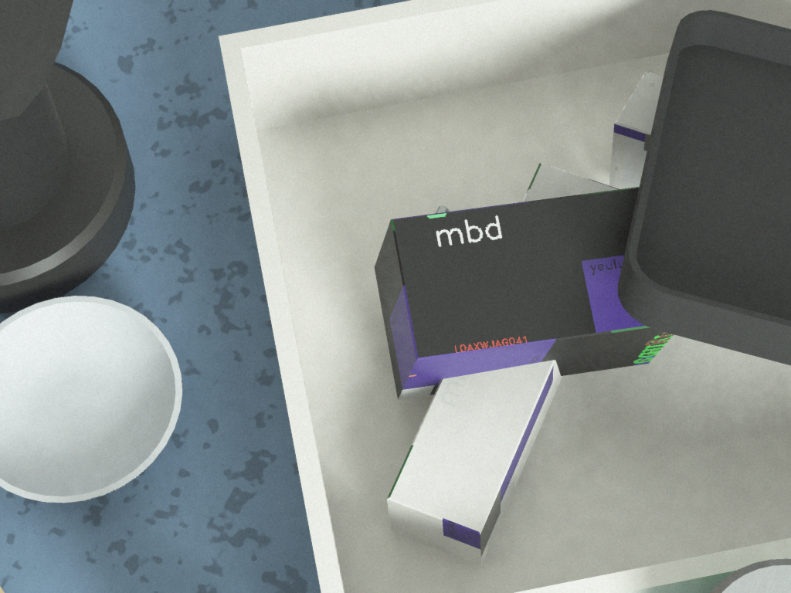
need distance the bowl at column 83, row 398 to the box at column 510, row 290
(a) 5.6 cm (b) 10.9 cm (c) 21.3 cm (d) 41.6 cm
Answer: (c) 21.3 cm
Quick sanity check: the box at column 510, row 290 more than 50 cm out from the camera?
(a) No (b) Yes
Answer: (b) Yes
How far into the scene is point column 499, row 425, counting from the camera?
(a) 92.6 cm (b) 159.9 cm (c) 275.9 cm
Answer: (a) 92.6 cm
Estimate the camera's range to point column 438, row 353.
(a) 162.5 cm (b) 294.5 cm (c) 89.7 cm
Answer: (c) 89.7 cm
